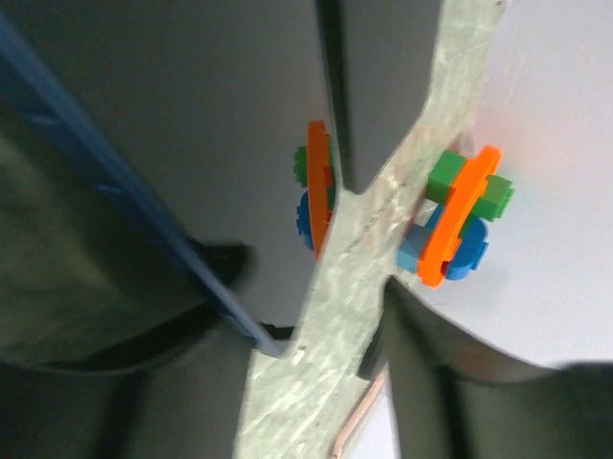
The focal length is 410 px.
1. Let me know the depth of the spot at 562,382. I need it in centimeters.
Somewhere near 3.6 cm.
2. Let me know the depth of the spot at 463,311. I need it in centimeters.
Somewhere near 59.5 cm.
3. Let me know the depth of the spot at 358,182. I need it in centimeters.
Somewhere near 18.1 cm.
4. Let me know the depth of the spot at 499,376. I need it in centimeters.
Somewhere near 6.0 cm.
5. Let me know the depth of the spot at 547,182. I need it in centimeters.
Somewhere near 37.5 cm.
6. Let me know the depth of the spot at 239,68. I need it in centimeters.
Somewhere near 9.3 cm.
